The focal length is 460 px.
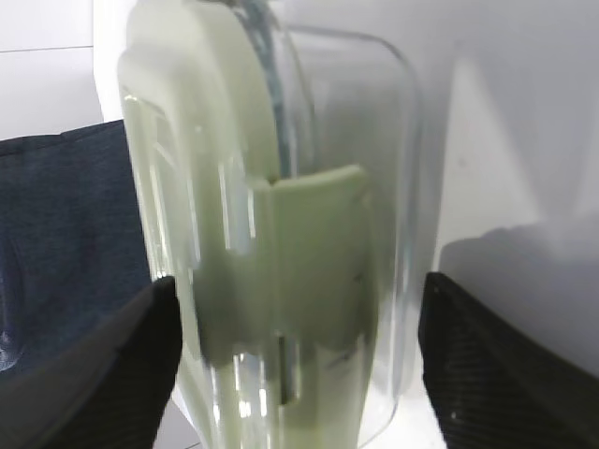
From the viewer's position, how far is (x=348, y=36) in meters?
0.133

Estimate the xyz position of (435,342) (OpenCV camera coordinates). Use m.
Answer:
(0.032, 0.032, 0.109)

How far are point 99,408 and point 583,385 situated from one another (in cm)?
7.7

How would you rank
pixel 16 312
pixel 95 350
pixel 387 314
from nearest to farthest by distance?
pixel 95 350 → pixel 387 314 → pixel 16 312

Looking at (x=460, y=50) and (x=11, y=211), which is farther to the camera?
(x=11, y=211)

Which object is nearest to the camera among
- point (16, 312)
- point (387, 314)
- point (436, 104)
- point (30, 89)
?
point (436, 104)

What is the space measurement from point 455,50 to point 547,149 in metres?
0.030

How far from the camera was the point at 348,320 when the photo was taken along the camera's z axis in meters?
0.088

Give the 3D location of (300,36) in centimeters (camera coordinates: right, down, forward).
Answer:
(0.0, -5.8, 15.5)

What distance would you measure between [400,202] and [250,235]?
0.063 m

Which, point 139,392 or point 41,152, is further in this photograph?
point 41,152

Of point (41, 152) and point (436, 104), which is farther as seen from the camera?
point (41, 152)

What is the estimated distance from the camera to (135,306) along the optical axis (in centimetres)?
10.1

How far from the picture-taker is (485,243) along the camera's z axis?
10.6 centimetres

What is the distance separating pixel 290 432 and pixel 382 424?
8.8 centimetres

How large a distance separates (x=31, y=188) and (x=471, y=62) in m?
0.365

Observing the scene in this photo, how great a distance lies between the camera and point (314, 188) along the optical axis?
0.075 metres

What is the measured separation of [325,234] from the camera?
7.8 centimetres

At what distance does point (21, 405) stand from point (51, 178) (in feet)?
1.157

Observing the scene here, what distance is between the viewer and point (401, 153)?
0.403 ft

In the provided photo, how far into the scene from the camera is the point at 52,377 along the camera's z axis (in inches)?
2.94

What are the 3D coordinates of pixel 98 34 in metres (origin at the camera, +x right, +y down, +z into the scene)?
(-0.283, -0.242, 0.647)

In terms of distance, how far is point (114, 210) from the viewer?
0.382 m
